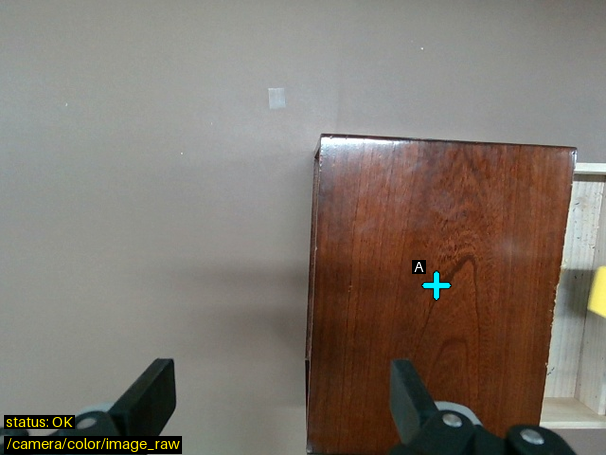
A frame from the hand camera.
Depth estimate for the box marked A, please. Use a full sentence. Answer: The camera's distance to the box marked A comes out to 37.8 centimeters.
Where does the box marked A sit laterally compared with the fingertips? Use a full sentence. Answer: The arm's lateral step to align the jaws with the box marked A is 14.4 centimeters to the right.
